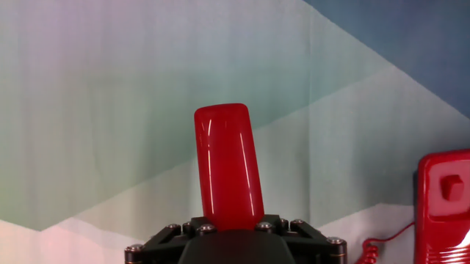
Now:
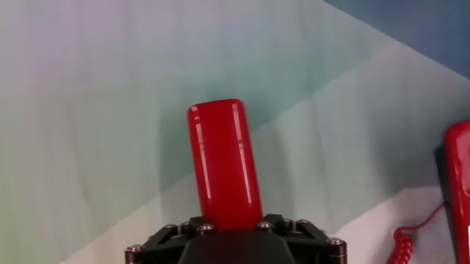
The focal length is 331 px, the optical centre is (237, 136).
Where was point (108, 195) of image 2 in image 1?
[112, 170]
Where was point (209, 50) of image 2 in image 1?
[217, 54]
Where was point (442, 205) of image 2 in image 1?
[412, 224]
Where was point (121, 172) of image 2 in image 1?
[126, 152]
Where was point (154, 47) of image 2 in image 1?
[168, 44]
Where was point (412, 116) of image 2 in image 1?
[397, 139]
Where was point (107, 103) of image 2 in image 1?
[121, 90]
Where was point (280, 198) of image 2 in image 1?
[264, 195]
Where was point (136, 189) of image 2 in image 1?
[138, 169]
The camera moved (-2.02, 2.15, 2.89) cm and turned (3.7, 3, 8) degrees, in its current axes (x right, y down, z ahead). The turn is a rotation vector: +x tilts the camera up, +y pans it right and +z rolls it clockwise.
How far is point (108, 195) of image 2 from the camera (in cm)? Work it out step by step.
Same point in image 1: (112, 170)
Lens distortion: small
Without the rotation = (112, 170) rotated by (-3.7, -3, -8) degrees = (98, 212)
Shift in y = 212 - 195 = 17 px
Pixels from centre = 212 - 136 = 76 px
Depth = (focal length * move down - pixels from centre * move ahead) / shift = (331 * 2.15 - 76 * 2.89) / 17 = (711.65 - 219.64) / 17 = 492.01 / 17 = 28.9 cm
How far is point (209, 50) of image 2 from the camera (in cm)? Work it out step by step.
Same point in image 1: (217, 54)
Lens distortion: small
Without the rotation = (217, 54) rotated by (-3.7, -3, -8) degrees = (190, 81)
Shift in y = 81 - 50 = 31 px
Pixels from centre = 81 - 136 = -55 px
Depth = (focal length * move down - pixels from centre * move ahead) / shift = (331 * 2.15 - (-55) * 2.89) / 31 = (711.65 - (-158.95)) / 31 = 870.6 / 31 = 28.1 cm
